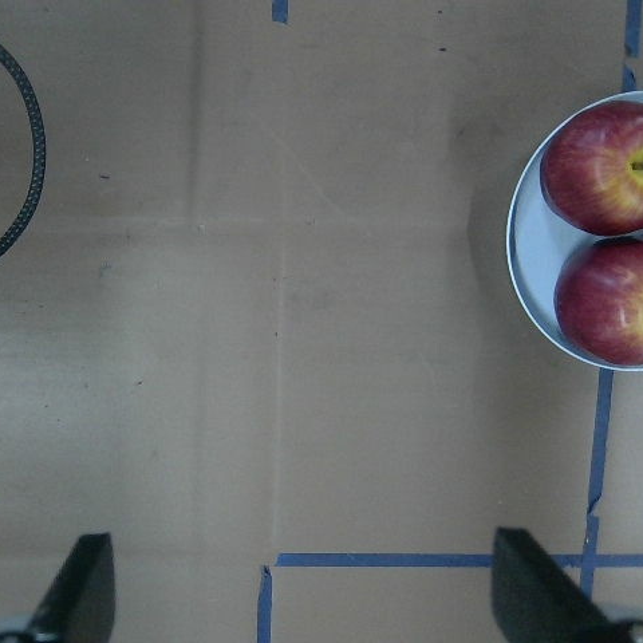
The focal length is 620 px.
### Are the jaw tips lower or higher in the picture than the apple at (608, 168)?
lower

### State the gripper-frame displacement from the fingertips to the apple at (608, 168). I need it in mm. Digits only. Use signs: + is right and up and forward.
+188, +125, +207

